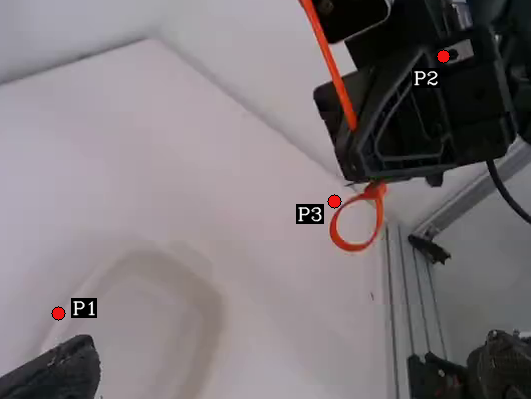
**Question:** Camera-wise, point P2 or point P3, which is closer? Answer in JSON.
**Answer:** {"answer": "point P2"}

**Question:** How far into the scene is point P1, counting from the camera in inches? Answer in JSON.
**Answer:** {"answer_in": 14.6}

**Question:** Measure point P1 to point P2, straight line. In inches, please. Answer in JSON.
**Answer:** {"answer_in": 14.9}

